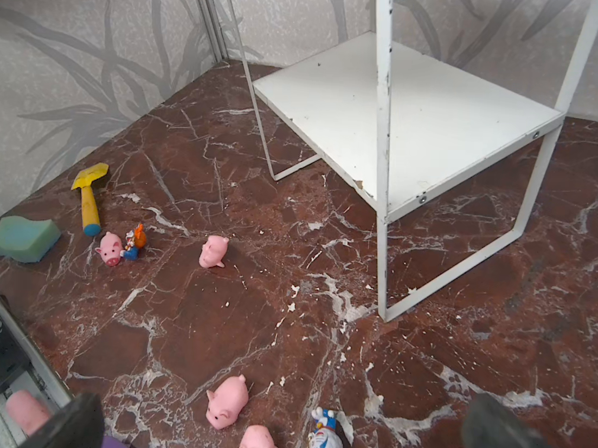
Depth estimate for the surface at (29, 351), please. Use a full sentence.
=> Measured from the camera, the surface at (29, 351) is 46.1 cm away.
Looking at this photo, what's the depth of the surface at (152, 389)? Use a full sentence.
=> The range from the camera to the surface at (152, 389) is 40.9 cm.
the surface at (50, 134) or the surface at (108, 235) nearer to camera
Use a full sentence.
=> Of the surface at (50, 134) and the surface at (108, 235), nearest the camera position is the surface at (108, 235).
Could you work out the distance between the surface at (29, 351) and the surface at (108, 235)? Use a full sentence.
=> The segment joining the surface at (29, 351) and the surface at (108, 235) has a length of 16.9 cm.
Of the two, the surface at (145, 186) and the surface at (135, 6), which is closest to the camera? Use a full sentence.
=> Between the surface at (145, 186) and the surface at (135, 6), the one that comes first in depth is the surface at (145, 186).
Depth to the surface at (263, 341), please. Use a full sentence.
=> The distance from the camera to the surface at (263, 341) is 42.8 cm.
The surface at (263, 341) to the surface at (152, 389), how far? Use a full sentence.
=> The real-world distance between the surface at (263, 341) and the surface at (152, 389) is approximately 13.1 cm.
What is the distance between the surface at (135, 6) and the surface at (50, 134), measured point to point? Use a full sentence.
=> The distance of the surface at (135, 6) from the surface at (50, 134) is about 33.3 cm.
